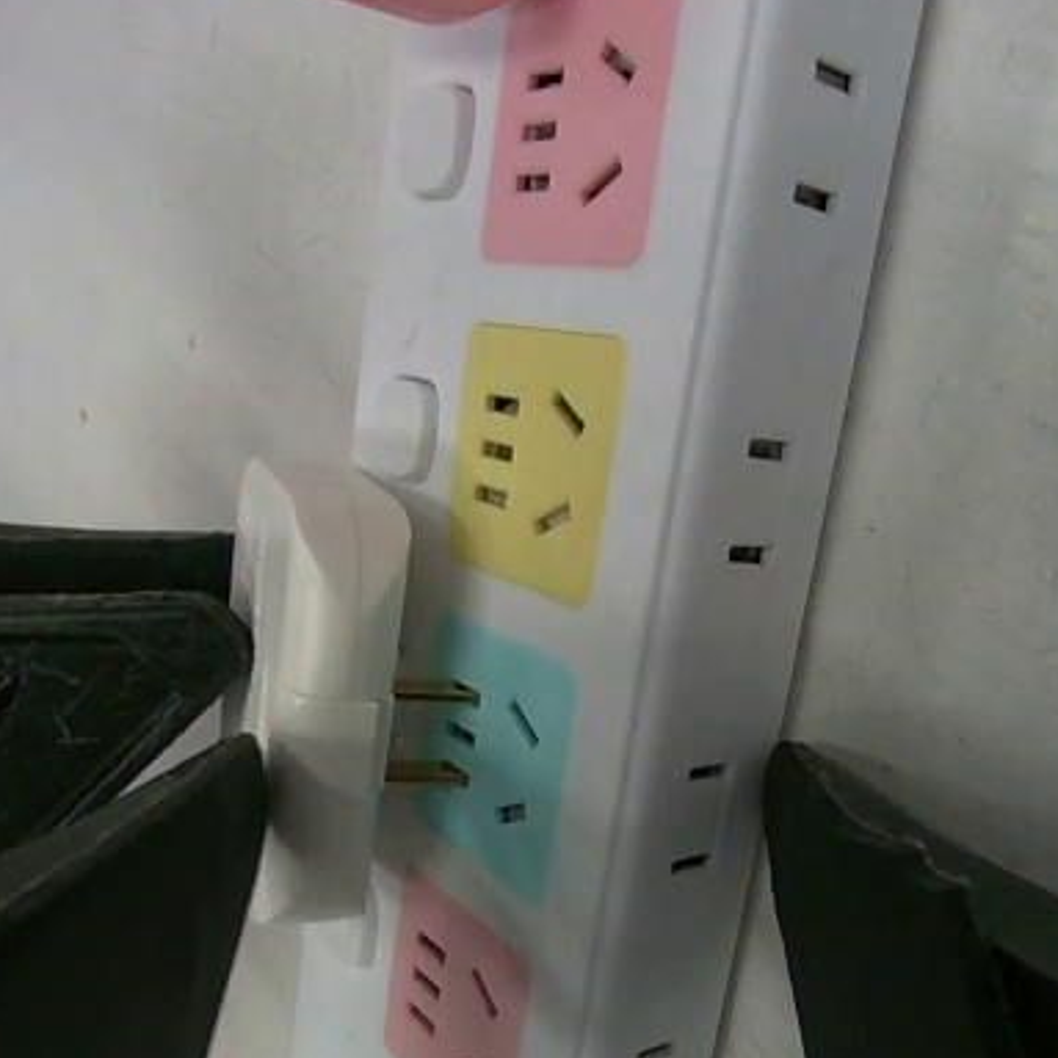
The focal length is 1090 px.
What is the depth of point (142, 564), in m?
0.197
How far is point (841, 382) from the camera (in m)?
0.133
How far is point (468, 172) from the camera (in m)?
0.150
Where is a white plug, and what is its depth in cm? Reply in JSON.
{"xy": [324, 542], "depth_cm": 14.2}
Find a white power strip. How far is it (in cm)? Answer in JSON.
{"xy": [501, 1053], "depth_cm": 15.2}
